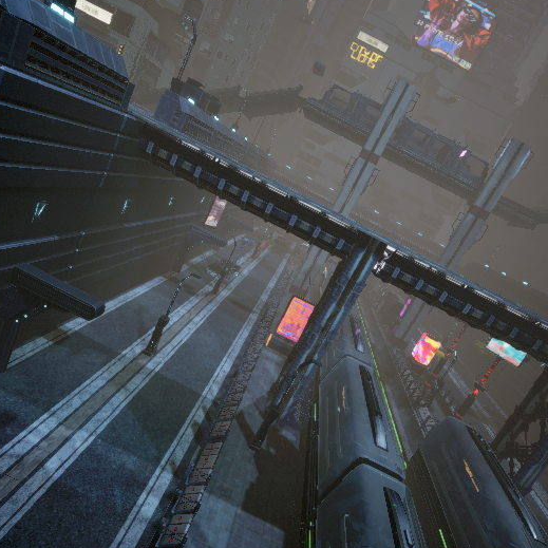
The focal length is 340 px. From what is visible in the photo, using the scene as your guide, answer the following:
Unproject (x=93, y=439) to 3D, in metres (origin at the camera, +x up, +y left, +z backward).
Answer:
(-6.62, 7.21, -14.54)

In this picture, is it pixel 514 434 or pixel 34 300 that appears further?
pixel 514 434

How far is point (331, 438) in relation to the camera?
1795 centimetres

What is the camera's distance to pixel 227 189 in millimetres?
16999

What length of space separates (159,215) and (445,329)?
2082 inches

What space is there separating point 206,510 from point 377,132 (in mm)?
36432

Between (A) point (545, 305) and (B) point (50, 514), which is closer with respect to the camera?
(B) point (50, 514)

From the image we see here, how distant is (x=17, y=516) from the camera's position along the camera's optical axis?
1133 centimetres

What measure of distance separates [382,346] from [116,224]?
32.9m

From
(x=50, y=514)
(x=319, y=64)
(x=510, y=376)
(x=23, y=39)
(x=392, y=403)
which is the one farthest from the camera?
(x=319, y=64)

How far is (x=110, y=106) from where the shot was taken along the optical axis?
1463 centimetres

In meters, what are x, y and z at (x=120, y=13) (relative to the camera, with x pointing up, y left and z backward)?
(31.14, 18.12, -39.65)

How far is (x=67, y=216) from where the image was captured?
15.5 meters

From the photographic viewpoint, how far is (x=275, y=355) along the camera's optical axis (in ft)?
88.3

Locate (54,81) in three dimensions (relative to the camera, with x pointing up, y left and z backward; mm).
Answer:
(6585, 7447, -11637)

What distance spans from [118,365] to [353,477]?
42.3 feet

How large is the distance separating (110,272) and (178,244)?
979cm

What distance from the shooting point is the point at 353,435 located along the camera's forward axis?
1585 centimetres

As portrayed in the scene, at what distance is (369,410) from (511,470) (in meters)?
11.0

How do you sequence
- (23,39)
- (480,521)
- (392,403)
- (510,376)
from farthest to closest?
(510,376) → (392,403) → (480,521) → (23,39)

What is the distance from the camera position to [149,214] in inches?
900

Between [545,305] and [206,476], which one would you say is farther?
[545,305]

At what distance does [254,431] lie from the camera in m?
18.8
